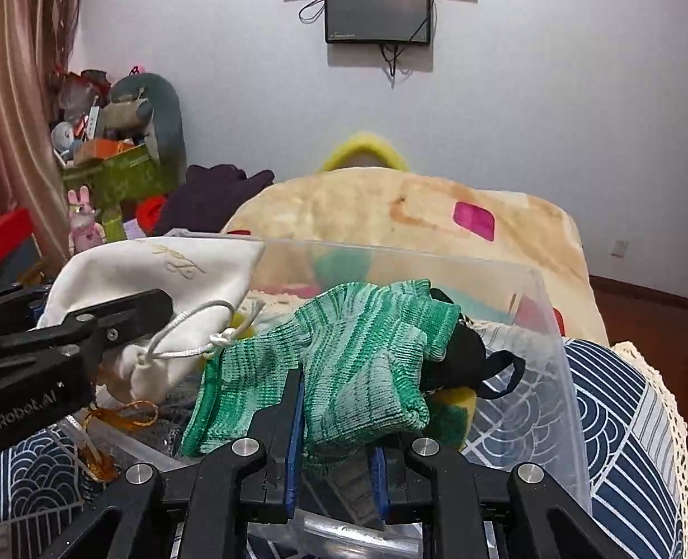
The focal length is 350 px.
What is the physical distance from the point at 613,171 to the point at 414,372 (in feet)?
5.31

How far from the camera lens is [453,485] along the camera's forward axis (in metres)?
0.06

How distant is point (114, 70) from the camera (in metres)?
1.31

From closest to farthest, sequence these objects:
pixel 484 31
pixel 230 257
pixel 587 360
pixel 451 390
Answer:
pixel 451 390, pixel 230 257, pixel 587 360, pixel 484 31

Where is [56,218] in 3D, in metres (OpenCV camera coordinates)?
(-1.382, -0.321, 1.226)

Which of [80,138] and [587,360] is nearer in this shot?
[587,360]

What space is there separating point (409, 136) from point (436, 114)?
0.14 metres

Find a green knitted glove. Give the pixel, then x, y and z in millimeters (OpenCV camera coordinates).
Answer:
(356, 363), at (4, 25, 99)

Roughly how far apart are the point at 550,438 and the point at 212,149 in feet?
5.65

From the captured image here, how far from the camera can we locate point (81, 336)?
0.09 m

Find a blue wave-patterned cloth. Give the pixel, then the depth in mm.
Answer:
(613, 430), 133 mm

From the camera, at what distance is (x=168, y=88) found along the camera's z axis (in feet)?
4.23

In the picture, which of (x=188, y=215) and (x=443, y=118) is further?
(x=443, y=118)

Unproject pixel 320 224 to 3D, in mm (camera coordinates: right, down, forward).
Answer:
(-40, -96, 601)

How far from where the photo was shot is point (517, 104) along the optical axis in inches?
43.62

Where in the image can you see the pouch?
(154,285)

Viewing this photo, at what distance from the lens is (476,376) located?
13.9cm

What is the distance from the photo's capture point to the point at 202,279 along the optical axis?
15.6 centimetres

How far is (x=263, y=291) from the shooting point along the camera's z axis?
0.24 m

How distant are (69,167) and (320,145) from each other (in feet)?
3.84
